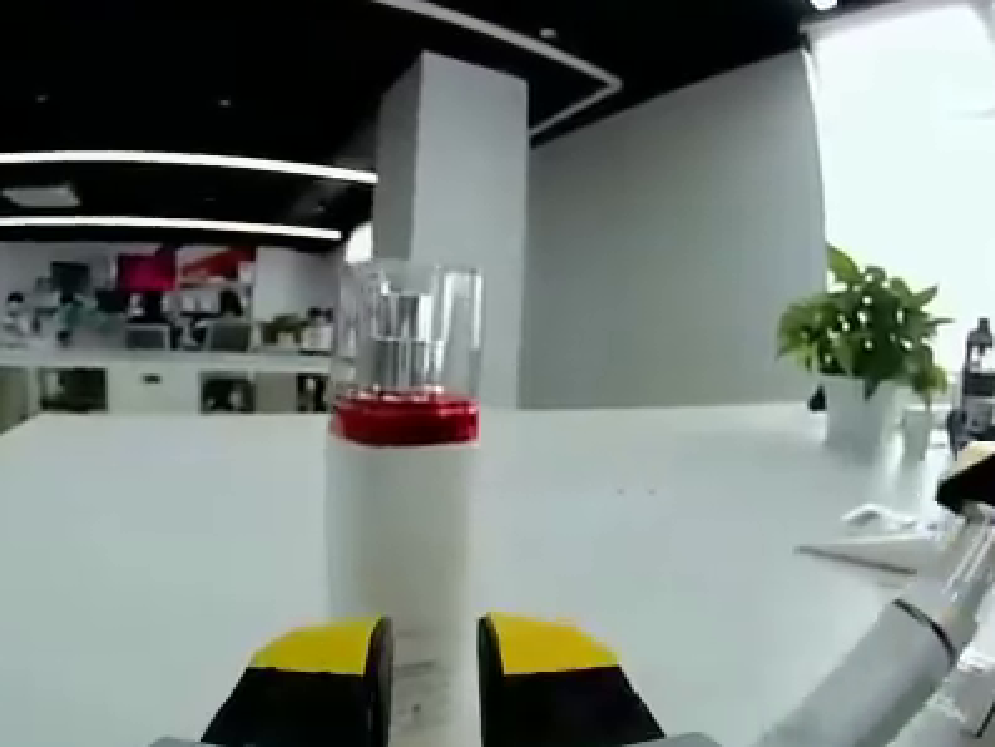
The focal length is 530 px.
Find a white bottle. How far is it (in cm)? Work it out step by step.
Pixel: (404, 427)
Endpoints: (327, 514), (472, 519)
Span in the image = sqrt((472 - 327)^2 + (519 - 514)^2) = 145 px
Physical span ≈ 4.0 cm
Depth = focal length * physical span / span in the image = 530 * 4.0 / 145 = 14.6 cm
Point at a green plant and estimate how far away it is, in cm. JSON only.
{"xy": [865, 327], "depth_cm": 69.0}
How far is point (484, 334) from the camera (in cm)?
290.1
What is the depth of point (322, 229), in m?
5.137
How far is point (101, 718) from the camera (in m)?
0.143
